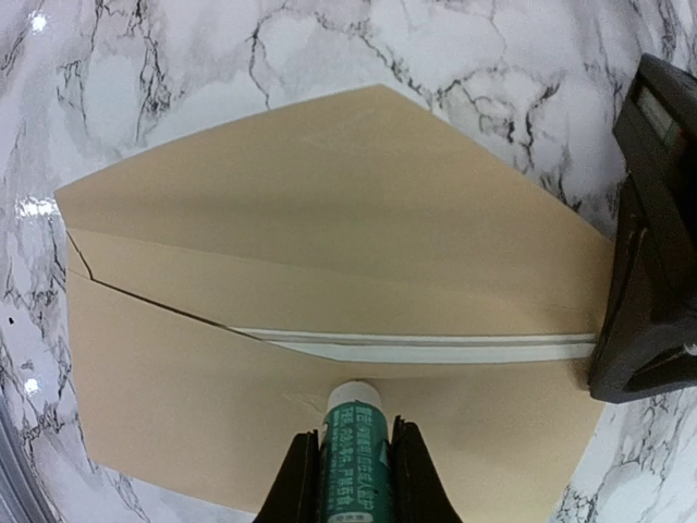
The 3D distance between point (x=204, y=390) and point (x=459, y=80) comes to 133 mm.
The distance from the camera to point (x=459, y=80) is 103 mm.
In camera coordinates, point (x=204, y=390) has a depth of 122 mm.
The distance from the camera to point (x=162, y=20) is 103 mm.
